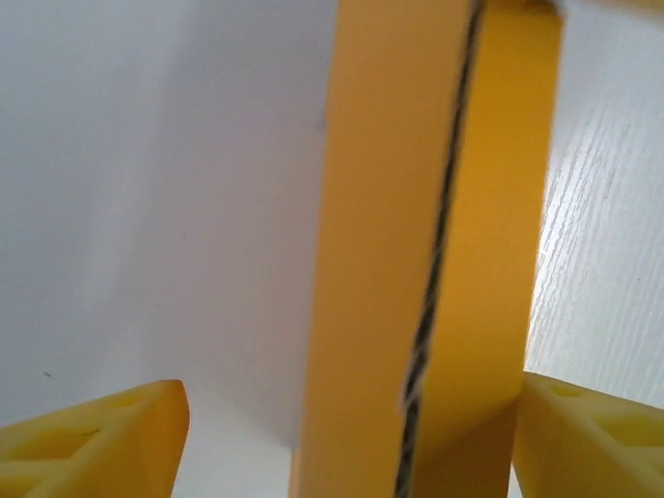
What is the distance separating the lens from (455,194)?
0.074 metres

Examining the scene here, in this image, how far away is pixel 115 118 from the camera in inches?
6.85

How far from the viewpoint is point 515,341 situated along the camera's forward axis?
7.8 centimetres

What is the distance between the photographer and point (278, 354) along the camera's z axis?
0.178m

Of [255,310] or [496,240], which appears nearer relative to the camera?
[496,240]

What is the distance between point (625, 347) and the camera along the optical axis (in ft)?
0.585

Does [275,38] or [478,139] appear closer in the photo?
[478,139]

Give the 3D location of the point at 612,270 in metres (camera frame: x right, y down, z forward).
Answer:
(0.125, 0.009, 0.177)

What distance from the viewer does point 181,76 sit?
0.173 m

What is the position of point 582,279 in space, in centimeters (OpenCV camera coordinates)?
(11.2, 1.3, 17.7)

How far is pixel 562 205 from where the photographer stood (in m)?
0.176

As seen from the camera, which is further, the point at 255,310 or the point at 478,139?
the point at 255,310

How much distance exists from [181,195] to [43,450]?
0.396 feet

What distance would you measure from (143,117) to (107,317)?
88 mm

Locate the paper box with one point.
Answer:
(385, 259)

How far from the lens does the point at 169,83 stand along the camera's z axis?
0.569ft

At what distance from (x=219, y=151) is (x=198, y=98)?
0.97 inches
